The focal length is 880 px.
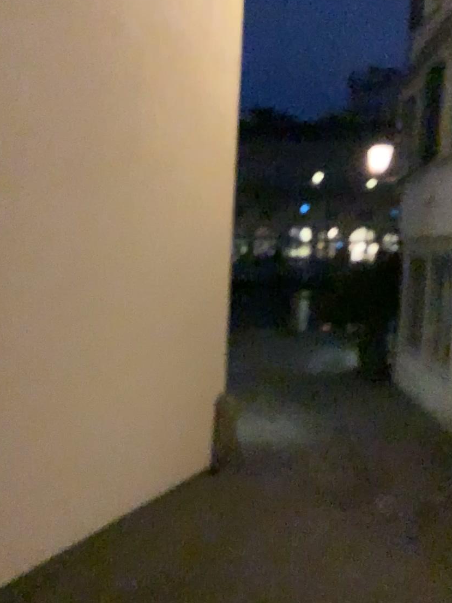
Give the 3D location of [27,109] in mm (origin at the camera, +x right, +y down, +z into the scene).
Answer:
(-904, -872, 4034)

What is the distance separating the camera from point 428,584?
15.8 feet

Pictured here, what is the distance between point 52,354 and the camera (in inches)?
173

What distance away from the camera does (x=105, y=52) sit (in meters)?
4.88

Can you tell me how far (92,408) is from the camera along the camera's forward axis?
4958 mm

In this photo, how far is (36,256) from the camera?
418 cm

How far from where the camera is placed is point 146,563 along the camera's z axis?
186 inches

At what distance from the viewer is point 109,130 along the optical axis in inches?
196

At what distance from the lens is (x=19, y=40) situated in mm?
3922

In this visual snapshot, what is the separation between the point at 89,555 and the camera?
475cm
